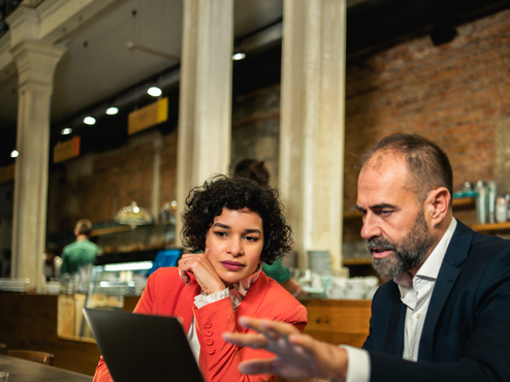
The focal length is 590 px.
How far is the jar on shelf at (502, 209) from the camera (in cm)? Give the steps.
Endpoints: (502, 196), (501, 222)
True size ≈ 25.6 cm
Size in pixels = sqrt((502 - 501)^2 + (222 - 196)^2) = 26 px
Depth = focal length * true size / size in pixels = 590 * 25.6 / 26 = 580.9 cm
